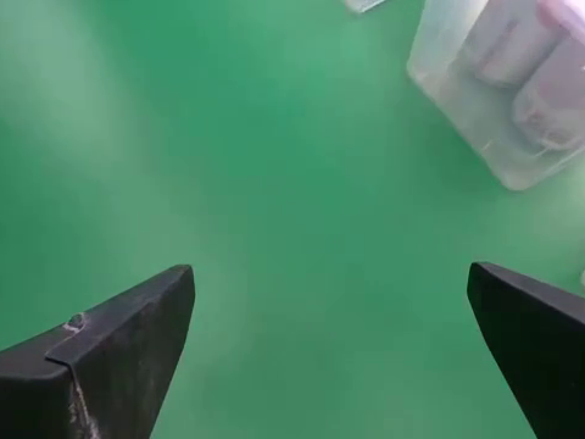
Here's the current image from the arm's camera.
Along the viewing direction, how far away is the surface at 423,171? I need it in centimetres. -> I'd estimate 30.7 cm.
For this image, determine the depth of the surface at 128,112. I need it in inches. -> Its depth is about 12.5 in.
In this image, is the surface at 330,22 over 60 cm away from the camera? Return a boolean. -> False
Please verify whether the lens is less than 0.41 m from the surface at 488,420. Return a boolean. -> True
